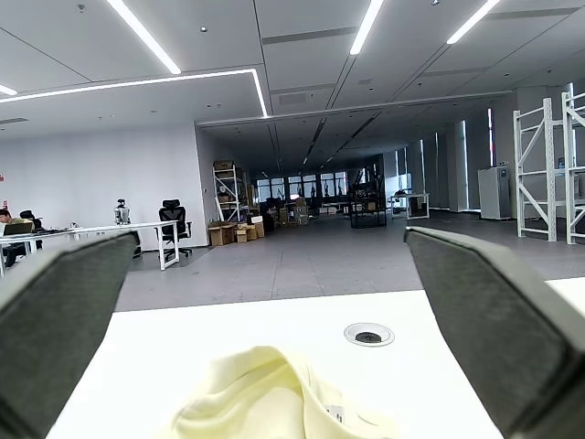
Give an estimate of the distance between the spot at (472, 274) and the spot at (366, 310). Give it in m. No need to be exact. Approximately 0.42 m.
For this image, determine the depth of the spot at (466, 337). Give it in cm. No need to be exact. Approximately 7 cm.
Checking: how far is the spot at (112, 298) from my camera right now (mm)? Approximately 81 mm.
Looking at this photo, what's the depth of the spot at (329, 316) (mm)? Approximately 439 mm.
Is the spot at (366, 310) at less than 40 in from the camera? Yes.
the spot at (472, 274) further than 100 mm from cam No.
